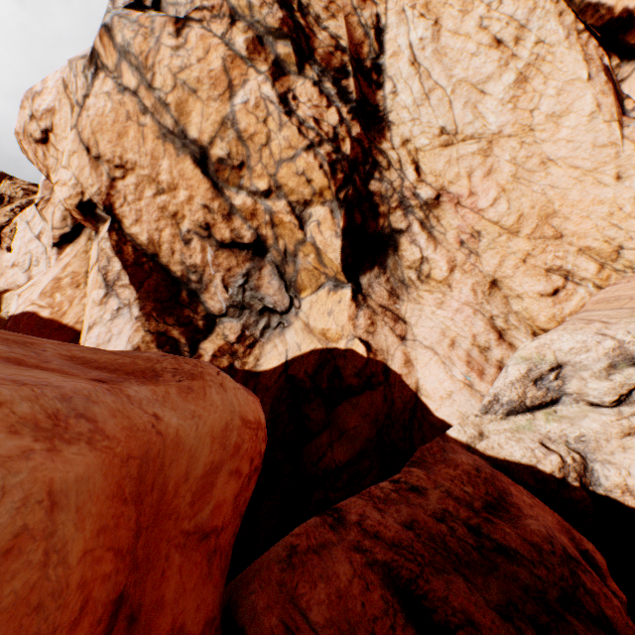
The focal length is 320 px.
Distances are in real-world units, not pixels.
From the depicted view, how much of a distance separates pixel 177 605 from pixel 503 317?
12724mm

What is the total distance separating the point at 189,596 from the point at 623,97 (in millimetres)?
22555

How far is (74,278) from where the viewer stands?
1800 centimetres

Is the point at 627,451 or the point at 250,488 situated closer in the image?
the point at 250,488

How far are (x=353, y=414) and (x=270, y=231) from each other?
8586 mm

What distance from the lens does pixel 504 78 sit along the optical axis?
46.3 ft

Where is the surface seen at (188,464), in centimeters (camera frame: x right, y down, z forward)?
(-184, 209, 451)

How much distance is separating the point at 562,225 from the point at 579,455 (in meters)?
8.90

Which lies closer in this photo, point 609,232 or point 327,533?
point 327,533

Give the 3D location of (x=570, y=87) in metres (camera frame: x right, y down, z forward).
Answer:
(10.63, -9.67, 13.37)

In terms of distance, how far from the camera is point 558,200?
12.9m

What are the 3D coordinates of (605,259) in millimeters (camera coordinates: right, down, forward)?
(11071, -2229, 12195)

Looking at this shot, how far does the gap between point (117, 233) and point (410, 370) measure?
1484 centimetres

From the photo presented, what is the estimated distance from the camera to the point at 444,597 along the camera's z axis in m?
5.02

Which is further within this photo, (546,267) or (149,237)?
(149,237)

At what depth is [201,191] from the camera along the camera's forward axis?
14.4m

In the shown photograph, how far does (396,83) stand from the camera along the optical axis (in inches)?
568

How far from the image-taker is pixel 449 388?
35.4ft

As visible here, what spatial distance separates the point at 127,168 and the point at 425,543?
18.0m

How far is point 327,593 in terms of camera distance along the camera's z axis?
534 cm

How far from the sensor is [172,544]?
4031 millimetres

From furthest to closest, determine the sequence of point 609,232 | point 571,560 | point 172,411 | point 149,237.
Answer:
point 149,237 → point 609,232 → point 571,560 → point 172,411

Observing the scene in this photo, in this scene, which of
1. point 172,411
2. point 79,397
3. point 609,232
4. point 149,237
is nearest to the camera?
point 79,397
